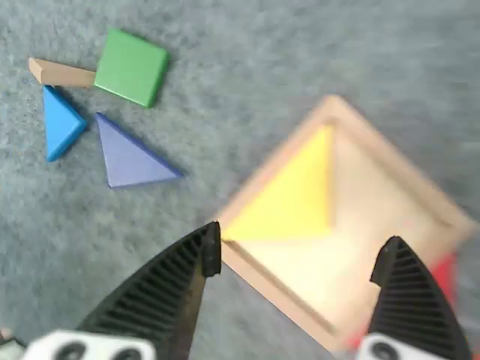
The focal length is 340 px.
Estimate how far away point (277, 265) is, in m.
0.223
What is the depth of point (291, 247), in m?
0.222
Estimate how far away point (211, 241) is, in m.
0.114
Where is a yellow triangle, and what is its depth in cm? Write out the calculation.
Location: (289, 198)
Opposite edges: (272, 178), (328, 231)
Span in pixels = √((328 - 272)² + (231 - 178)²) = 77 px
Physical span ≈ 5.0 cm
Distance = focal length · physical span / span in pixels = 340 · 5.0 / 77 = 22.1 cm
